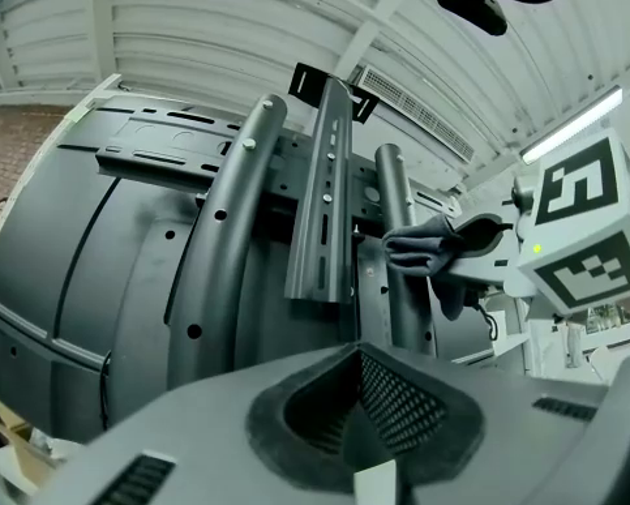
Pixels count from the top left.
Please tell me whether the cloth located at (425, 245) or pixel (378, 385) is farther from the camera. The cloth located at (425, 245)
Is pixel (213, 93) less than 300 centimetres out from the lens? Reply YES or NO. YES
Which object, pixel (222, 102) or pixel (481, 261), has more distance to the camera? Pixel (222, 102)
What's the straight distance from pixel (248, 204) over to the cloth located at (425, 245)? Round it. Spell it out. Seventeen centimetres
